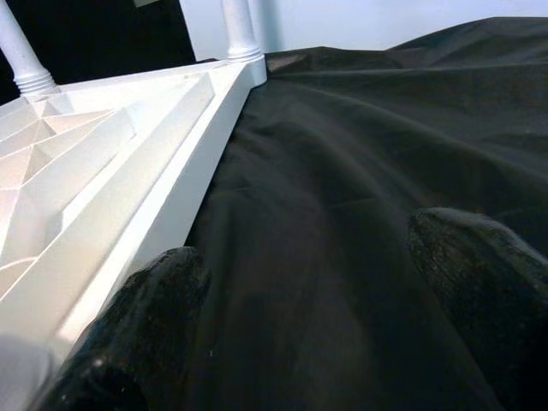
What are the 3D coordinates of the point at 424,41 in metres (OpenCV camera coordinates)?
(0.195, -0.209, 0.449)

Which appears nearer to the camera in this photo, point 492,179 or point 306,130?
point 492,179

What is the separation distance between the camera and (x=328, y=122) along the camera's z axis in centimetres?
30.8

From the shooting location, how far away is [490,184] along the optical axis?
19.0cm

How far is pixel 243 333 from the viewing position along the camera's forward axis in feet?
0.467

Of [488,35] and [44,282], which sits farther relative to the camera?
[488,35]

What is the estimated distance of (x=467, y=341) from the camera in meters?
0.077

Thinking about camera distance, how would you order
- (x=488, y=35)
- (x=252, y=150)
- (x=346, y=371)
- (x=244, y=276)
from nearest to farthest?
(x=346, y=371)
(x=244, y=276)
(x=252, y=150)
(x=488, y=35)

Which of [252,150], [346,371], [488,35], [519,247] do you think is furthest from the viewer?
[488,35]

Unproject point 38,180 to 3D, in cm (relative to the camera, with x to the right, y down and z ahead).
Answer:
(-15.4, -1.4, 22.6)

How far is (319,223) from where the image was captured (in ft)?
0.643

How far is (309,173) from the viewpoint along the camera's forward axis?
24.3 centimetres

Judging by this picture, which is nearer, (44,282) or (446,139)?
(44,282)

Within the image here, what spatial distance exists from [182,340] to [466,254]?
0.219ft

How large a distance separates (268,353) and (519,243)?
9.6 cm

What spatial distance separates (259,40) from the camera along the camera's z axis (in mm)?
533

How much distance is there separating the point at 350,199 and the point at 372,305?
75 mm

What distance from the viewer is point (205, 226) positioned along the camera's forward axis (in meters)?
0.204

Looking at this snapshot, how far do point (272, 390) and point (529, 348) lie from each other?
0.278 feet

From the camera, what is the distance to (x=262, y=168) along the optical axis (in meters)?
0.262

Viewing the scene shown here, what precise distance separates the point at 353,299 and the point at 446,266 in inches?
2.89

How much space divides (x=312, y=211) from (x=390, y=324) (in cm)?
8.6

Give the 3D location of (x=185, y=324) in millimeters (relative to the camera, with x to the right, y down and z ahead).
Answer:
(-21, 29, 82)
